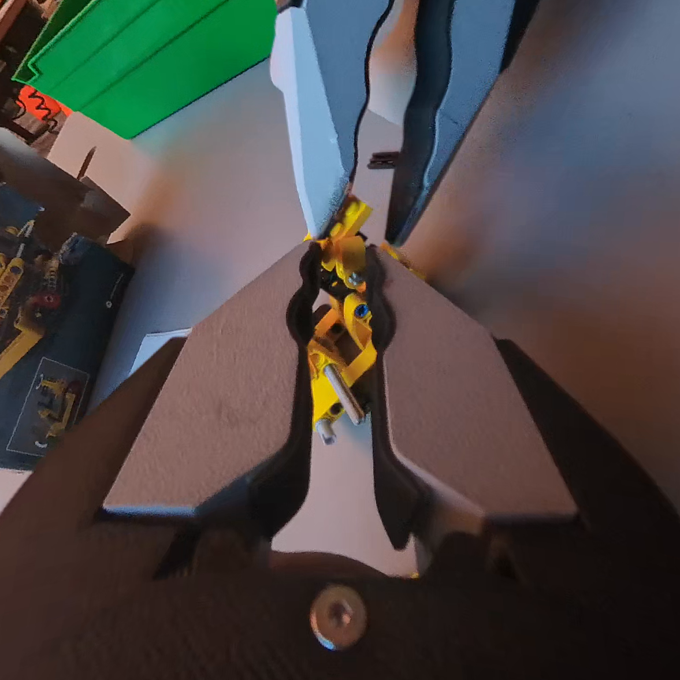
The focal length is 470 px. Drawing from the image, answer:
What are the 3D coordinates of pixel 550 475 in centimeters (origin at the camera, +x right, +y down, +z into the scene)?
(3.1, 1.9, 7.1)

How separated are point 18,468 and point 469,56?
0.297 meters

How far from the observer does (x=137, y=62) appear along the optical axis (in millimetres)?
352

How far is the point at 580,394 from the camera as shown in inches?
5.36

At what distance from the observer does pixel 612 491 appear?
6.9 cm

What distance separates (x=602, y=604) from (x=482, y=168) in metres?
0.165

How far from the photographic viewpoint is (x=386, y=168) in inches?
8.59

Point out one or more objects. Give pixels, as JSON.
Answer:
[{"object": "half-built lego model", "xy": [340, 329]}]

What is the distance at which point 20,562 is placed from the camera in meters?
0.062

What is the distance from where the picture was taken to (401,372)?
0.088m

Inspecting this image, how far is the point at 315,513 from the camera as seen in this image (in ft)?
0.577

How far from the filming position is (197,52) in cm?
33.7

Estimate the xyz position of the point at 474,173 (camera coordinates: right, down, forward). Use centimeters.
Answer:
(5.6, -7.0, 18.6)

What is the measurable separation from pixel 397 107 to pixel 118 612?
0.164 metres

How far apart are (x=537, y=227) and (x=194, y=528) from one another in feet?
0.481
